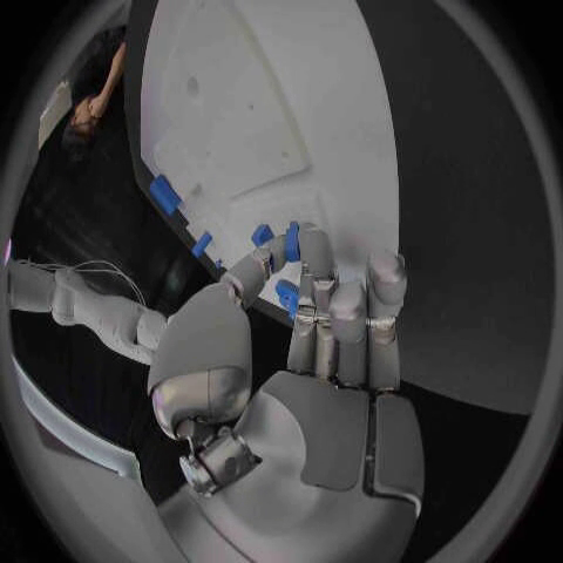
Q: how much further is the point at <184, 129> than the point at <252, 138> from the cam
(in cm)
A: 2.2
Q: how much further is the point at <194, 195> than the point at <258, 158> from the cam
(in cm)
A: 11.0
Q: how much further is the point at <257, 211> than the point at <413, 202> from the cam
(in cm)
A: 6.9
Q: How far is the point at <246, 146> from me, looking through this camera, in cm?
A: 9.4
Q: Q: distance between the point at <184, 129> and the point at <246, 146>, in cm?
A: 8.3
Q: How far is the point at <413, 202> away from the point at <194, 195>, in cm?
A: 26.4
